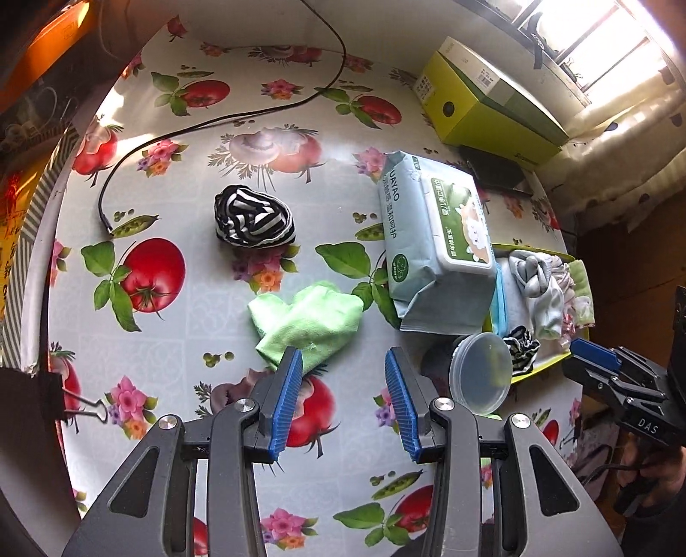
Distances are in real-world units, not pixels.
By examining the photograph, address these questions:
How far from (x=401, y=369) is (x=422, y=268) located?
0.115 metres

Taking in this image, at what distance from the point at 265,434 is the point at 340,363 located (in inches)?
5.86

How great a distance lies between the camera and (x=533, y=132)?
0.289m

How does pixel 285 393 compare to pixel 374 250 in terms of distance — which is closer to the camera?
pixel 285 393

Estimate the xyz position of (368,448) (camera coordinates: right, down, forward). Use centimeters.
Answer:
(2.5, 14.4, 20.3)

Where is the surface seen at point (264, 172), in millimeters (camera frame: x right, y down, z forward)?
(-77, -116, 239)

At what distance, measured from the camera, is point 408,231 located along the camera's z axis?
8.38 inches

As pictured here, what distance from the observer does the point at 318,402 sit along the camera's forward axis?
203 millimetres

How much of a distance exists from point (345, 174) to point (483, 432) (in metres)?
0.263

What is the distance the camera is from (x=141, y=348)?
172 mm

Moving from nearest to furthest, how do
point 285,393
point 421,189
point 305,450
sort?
point 285,393 → point 305,450 → point 421,189

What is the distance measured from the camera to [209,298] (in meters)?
0.199

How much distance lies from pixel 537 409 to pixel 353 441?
0.920 ft

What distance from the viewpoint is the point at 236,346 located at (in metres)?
0.197

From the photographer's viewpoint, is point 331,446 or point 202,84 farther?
point 202,84

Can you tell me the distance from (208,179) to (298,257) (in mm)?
123

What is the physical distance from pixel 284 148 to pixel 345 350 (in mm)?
218

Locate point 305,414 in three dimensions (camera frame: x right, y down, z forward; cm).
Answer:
(-2.9, 10.4, 19.8)

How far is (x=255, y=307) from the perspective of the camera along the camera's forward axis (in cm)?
20.2

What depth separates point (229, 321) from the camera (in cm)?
20.0

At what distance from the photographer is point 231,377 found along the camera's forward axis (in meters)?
0.189

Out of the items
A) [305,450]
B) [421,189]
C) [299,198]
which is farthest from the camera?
[299,198]
